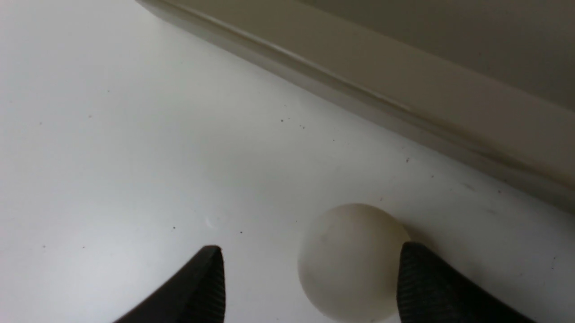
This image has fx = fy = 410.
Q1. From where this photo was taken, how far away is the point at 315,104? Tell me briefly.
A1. About 18.7 centimeters.

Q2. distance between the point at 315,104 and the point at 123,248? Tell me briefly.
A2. approx 10.6 centimeters

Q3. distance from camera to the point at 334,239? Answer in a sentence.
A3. The depth is 13.0 centimeters.

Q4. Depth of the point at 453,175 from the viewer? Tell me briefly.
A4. About 16.8 centimeters.

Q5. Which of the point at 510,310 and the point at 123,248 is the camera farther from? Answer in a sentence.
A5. My answer is the point at 123,248.

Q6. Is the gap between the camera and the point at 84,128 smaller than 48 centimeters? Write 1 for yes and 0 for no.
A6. 1

